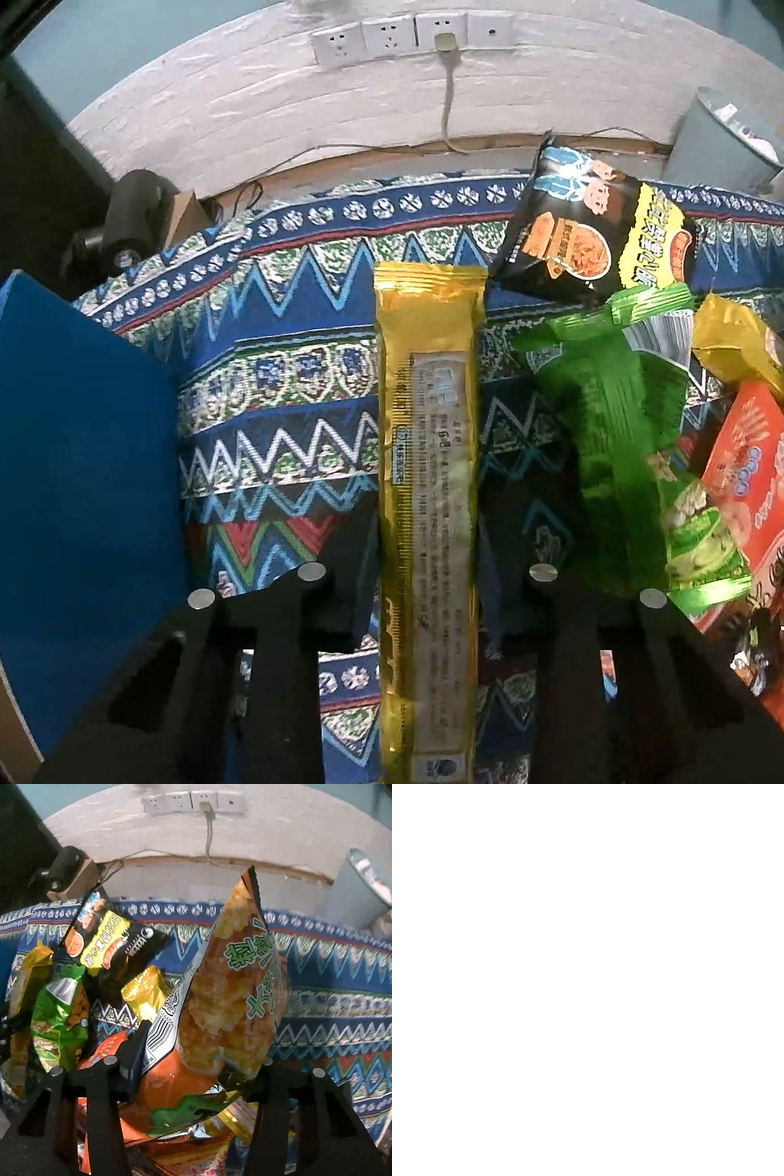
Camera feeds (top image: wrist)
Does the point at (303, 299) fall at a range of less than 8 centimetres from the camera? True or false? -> False
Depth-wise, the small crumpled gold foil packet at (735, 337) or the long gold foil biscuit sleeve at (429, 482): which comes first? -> It looks like the long gold foil biscuit sleeve is nearer.
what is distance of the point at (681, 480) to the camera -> Approximately 8.6 centimetres.
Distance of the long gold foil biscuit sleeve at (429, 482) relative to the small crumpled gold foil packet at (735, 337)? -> I get 16.7 centimetres.
